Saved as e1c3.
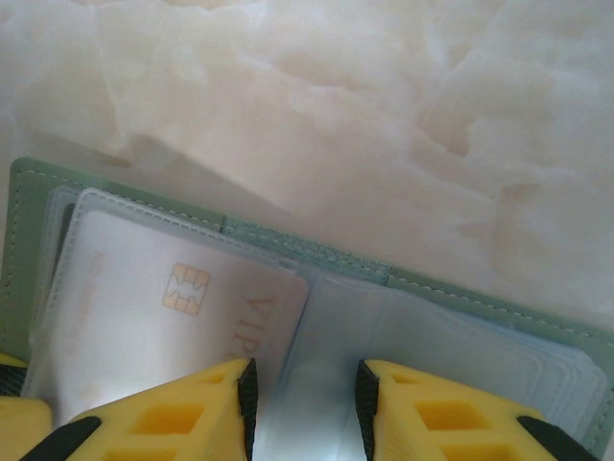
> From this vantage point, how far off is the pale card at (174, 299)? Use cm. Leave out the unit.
9.6
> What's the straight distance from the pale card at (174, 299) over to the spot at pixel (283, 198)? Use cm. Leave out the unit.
3.8
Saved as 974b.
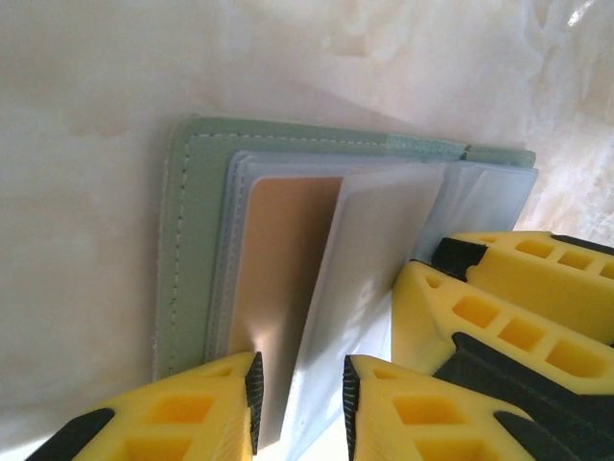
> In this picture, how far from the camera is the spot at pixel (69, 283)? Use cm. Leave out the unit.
6.9
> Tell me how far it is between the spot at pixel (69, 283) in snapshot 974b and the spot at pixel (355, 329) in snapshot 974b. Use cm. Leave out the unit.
8.0
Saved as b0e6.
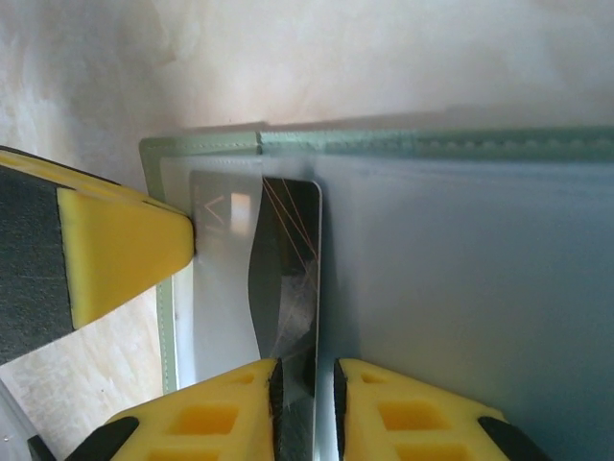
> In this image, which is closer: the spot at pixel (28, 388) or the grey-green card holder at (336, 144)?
grey-green card holder at (336, 144)
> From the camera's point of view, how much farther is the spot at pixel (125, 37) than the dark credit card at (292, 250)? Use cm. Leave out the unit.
3.2
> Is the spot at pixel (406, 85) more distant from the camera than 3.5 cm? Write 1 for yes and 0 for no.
1
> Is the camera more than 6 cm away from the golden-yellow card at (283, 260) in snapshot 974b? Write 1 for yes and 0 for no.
1
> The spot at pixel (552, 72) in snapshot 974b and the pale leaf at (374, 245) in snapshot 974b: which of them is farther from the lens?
spot at pixel (552, 72) in snapshot 974b
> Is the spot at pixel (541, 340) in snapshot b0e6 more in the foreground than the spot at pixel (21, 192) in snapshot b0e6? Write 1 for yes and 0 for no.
1
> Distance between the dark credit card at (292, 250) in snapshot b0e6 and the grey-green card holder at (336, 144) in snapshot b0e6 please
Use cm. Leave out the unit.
2.9
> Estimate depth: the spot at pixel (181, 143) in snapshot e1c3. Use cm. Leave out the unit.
9.8
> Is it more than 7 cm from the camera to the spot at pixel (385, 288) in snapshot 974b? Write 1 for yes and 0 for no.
1
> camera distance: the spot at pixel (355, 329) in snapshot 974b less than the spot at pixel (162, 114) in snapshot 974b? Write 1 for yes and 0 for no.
0
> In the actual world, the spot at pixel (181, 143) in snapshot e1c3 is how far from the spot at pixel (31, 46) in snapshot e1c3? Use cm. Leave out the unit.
5.1
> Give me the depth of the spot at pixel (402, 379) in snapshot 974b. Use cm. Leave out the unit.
7.6
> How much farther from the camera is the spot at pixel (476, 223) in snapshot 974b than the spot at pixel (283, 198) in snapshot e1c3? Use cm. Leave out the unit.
5.1
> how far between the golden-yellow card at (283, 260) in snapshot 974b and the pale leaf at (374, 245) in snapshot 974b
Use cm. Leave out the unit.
3.0
